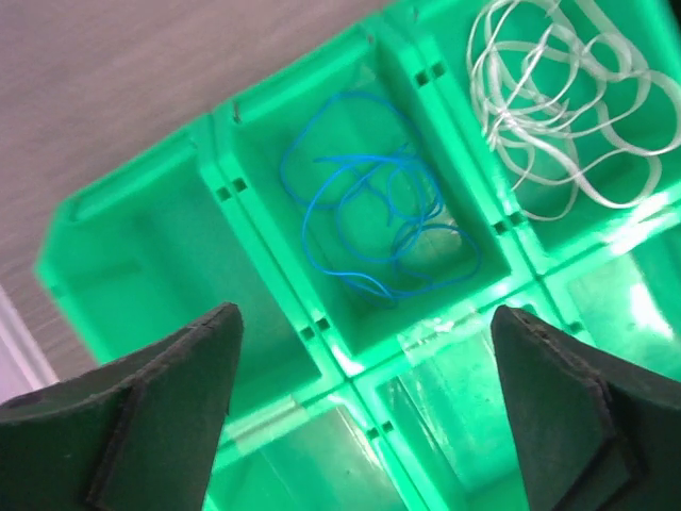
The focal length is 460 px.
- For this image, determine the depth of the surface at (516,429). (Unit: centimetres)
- 12.2 cm, roughly.
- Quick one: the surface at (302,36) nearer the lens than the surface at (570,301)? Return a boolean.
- false
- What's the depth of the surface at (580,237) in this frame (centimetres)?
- The depth is 23.9 cm.
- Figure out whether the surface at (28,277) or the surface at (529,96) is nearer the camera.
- The surface at (529,96).
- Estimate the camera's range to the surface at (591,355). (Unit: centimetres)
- About 9.4 cm from the camera.
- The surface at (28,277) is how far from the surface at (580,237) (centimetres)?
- About 38.0 cm apart.
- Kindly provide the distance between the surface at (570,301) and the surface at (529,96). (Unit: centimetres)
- 14.2 cm
